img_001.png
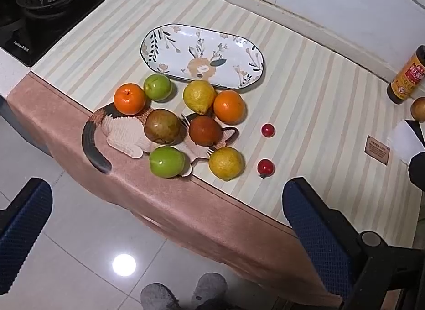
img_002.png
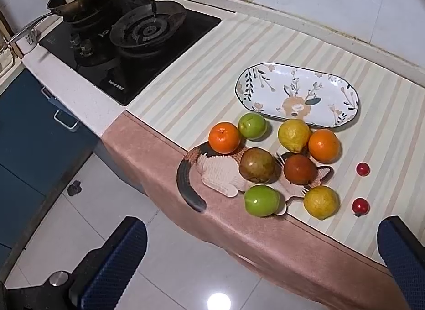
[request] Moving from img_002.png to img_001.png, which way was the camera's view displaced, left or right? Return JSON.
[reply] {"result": "right"}
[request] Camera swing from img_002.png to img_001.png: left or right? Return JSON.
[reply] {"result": "right"}
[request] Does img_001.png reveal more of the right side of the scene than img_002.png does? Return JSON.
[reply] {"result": "yes"}
